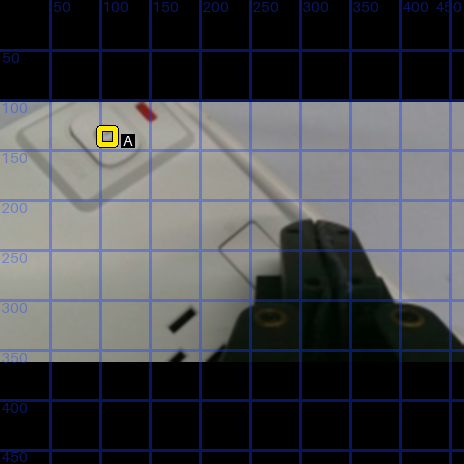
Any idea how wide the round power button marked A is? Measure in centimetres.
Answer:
2 cm.
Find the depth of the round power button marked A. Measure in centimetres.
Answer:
11 cm.
